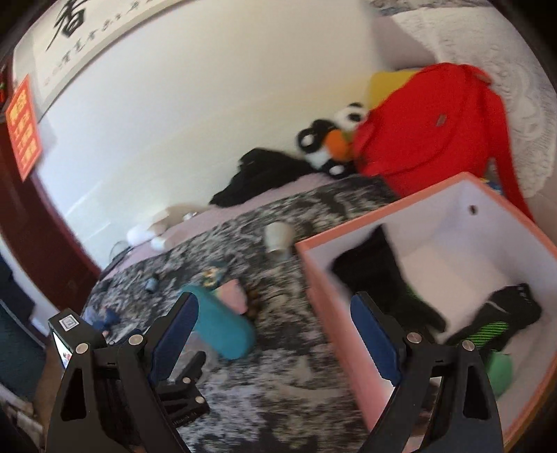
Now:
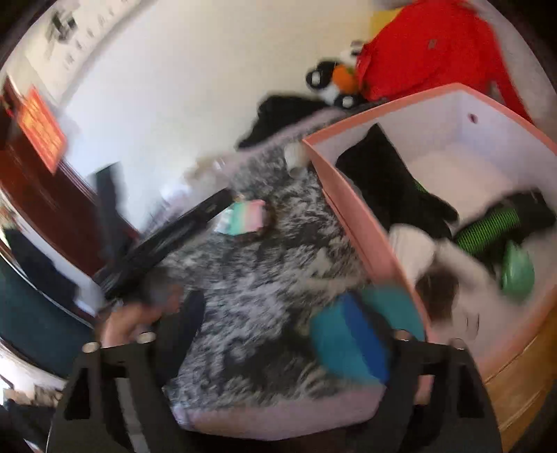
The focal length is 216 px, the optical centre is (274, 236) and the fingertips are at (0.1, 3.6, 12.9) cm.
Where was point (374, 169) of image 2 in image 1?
[369, 276]
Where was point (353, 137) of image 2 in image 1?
[352, 240]
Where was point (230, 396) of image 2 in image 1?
out of view
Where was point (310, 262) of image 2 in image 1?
[289, 369]
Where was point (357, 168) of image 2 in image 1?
[350, 274]
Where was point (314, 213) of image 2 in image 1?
[295, 311]
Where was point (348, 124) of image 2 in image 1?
[349, 227]
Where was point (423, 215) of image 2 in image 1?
[412, 321]
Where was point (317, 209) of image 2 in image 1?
[299, 306]
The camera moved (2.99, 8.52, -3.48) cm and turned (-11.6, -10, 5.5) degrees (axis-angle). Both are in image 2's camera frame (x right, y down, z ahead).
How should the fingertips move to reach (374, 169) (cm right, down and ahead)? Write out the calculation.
Match in image 1: (369, 276)
Lens distortion: too large to triangulate
Depth by eye ≈ 28.7 cm
Right of the camera ≈ 15.0 cm
Down from the camera ≈ -10.0 cm
From the fingertips = (right, down, depth) − fingertips = (15.0, -10.0, 28.7) − (0.1, 3.6, 12.9) = (14.9, -13.6, 15.8) cm
Between the fingers? no
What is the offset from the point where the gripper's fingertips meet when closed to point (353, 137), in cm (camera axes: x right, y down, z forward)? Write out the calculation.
Match in image 1: (352, 240)
Lens distortion: too large to triangulate
Depth by eye ≈ 27.9 cm
Right of the camera ≈ 11.8 cm
Down from the camera ≈ -14.6 cm
From the fingertips = (right, down, depth) − fingertips = (11.8, -14.6, 27.9) − (0.1, 3.6, 12.9) = (11.7, -18.2, 15.0) cm
Between the fingers? no
